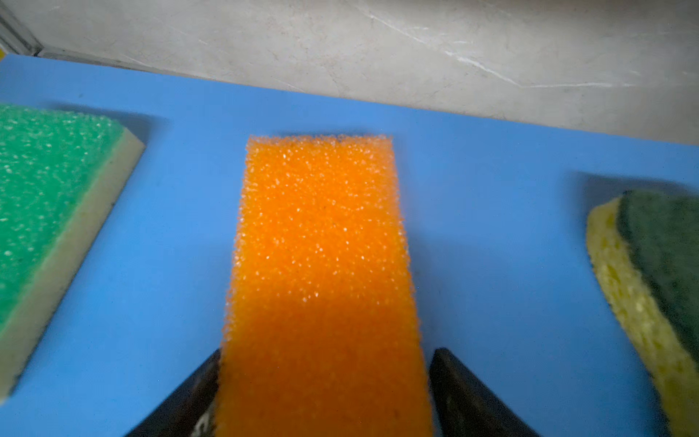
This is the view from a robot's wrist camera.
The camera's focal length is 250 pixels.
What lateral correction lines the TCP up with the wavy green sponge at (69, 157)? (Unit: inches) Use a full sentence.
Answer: The left/right displacement of the wavy green sponge at (69, 157) relative to the tool tip is 4.6 in to the left.
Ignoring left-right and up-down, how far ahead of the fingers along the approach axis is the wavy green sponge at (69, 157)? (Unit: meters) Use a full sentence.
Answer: The along-axis distance from the fingertips to the wavy green sponge at (69, 157) works out to 0.049 m.
